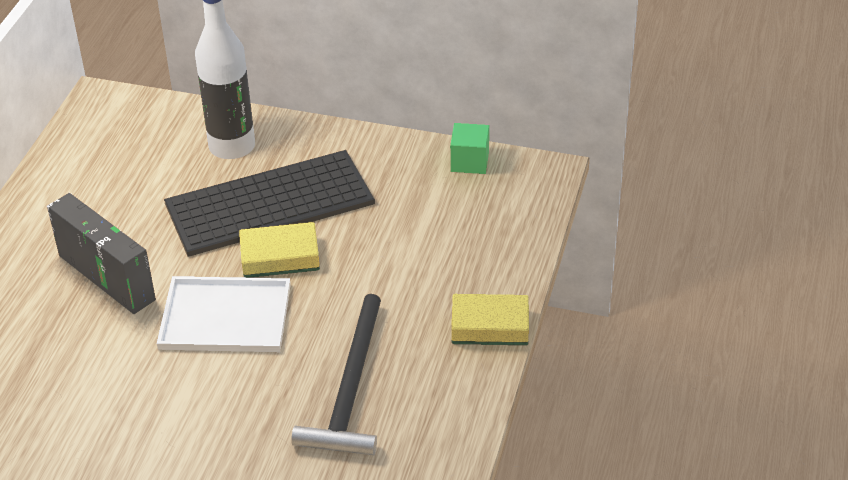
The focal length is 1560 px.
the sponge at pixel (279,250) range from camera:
2.31 m
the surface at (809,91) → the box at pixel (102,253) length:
2.12 m
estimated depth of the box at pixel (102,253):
2.23 m
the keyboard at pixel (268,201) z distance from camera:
2.41 m
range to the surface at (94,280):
2.30 m
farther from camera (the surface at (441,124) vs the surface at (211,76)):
the surface at (441,124)
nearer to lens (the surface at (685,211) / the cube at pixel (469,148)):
the cube at pixel (469,148)
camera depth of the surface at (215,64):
2.39 m
